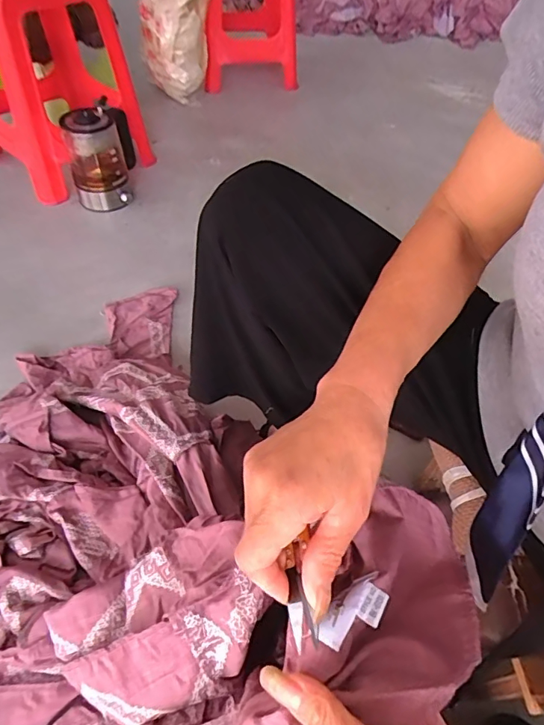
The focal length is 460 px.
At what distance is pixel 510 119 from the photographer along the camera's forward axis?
0.258 m

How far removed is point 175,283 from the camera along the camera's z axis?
102.0 cm

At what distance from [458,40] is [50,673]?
8.270 feet

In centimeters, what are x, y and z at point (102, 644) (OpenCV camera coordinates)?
(-14.3, 23.9, 38.9)

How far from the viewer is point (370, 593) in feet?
0.859

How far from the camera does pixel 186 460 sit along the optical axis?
0.535 meters

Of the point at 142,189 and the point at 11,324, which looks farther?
the point at 142,189

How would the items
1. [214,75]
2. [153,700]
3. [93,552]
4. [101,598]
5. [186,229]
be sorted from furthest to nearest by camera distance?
[214,75] > [186,229] > [93,552] > [101,598] > [153,700]

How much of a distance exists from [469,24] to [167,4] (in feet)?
4.642

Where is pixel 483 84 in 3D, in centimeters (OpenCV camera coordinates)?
(78.8, -103.1, 171.7)

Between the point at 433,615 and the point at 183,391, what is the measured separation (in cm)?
45.4

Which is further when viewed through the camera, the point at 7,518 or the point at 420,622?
the point at 7,518

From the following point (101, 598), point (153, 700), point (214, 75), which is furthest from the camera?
point (214, 75)

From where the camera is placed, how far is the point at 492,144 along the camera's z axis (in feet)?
0.947

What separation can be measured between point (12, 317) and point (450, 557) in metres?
0.879

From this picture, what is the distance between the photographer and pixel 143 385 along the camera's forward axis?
26.30 inches

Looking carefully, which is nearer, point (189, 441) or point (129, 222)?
point (189, 441)

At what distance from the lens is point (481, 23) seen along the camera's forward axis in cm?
200.7

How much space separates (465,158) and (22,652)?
0.567 metres

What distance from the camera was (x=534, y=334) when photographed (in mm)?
256

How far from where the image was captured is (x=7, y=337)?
34.03 inches

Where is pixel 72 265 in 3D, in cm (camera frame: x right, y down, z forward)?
(-43.2, -21.0, 99.6)

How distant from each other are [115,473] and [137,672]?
0.280 metres
